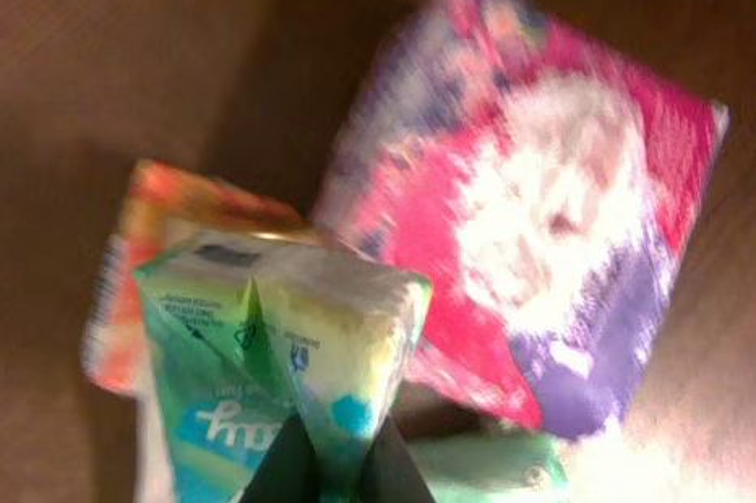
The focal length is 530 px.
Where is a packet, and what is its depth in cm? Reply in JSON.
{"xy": [516, 180], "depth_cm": 16.0}
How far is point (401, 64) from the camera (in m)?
0.165
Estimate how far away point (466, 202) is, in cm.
15.8
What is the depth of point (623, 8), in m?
0.244
